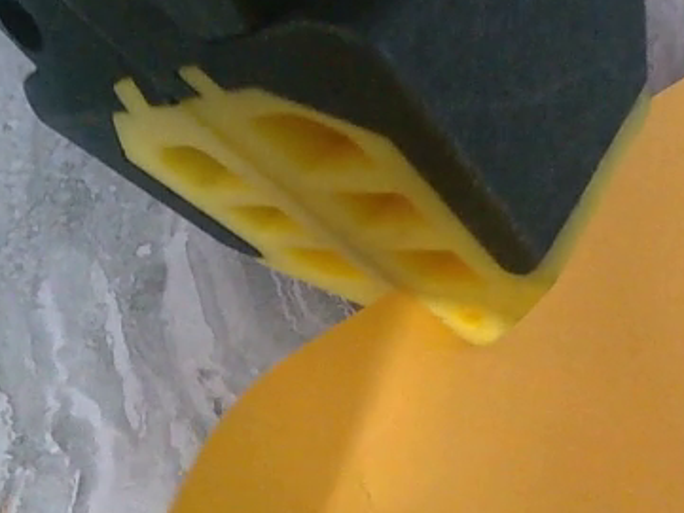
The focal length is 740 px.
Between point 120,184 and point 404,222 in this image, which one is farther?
point 120,184

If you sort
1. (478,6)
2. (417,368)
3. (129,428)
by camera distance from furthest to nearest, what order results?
(129,428)
(417,368)
(478,6)

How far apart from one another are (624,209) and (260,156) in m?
0.092

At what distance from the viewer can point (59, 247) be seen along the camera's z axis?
144mm

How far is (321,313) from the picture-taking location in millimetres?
148

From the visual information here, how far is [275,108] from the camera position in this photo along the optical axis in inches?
2.62

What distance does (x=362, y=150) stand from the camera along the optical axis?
0.072 metres

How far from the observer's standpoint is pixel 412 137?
0.204 feet

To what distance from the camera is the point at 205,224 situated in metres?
0.104

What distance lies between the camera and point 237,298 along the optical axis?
14.6 centimetres

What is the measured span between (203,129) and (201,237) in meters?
0.075

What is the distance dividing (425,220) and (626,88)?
0.030 metres

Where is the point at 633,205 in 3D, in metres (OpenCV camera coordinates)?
(0.058, -0.010, 0.145)

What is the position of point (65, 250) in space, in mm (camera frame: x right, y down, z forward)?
(-53, -1, 144)

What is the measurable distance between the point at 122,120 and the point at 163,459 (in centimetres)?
7.2

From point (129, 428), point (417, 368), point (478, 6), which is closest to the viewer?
point (478, 6)

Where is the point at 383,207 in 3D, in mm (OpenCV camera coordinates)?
(5, -5, 80)

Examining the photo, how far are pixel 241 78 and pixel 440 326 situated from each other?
0.183ft

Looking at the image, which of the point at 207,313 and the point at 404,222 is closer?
the point at 404,222

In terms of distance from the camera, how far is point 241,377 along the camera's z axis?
0.140m

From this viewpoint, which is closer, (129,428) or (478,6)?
(478,6)

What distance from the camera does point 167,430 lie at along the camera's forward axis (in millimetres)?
134

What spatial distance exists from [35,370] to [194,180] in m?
0.065
